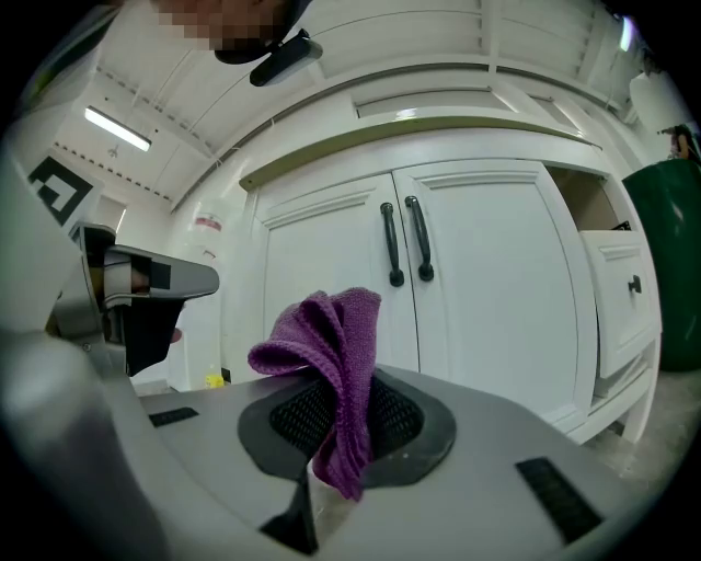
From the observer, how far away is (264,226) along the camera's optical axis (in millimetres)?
296

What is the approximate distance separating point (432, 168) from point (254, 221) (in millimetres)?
348

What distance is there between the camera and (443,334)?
174 mm

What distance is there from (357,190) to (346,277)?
5.70 inches

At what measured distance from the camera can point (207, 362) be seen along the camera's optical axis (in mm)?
729

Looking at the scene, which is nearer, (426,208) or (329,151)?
(426,208)

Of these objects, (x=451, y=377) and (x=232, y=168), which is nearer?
(x=451, y=377)

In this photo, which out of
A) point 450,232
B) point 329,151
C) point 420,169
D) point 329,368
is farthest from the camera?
point 329,151

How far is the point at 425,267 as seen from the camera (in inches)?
7.28

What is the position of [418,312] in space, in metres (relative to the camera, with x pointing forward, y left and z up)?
(0.188, -0.078, -0.037)

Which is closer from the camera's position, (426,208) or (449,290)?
(449,290)

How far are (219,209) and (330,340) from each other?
140.4cm

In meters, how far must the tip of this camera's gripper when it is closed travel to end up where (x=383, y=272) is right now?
0.131

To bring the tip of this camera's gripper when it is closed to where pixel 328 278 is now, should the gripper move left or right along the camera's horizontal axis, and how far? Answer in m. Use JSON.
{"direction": "left", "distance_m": 0.029}

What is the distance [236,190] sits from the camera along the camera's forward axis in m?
1.335

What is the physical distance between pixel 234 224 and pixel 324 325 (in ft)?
4.958

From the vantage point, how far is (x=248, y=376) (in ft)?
0.805

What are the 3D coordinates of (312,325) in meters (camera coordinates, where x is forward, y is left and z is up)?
(0.085, 0.021, -0.024)

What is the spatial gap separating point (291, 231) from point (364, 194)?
0.138 meters

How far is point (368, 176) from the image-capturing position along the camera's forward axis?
25.0 cm

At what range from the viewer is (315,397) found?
72 mm

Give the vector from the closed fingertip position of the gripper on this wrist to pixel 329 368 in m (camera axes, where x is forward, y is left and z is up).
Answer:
(-0.030, 0.005, 0.009)

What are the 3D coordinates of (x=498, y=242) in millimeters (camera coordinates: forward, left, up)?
(171, -188, 50)

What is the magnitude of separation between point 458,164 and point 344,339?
0.297 m

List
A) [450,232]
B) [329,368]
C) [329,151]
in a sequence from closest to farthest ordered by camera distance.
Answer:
1. [329,368]
2. [450,232]
3. [329,151]

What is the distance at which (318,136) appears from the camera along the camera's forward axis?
262 mm

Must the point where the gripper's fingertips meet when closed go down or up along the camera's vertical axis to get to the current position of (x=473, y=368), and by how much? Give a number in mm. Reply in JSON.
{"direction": "down", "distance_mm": 48}
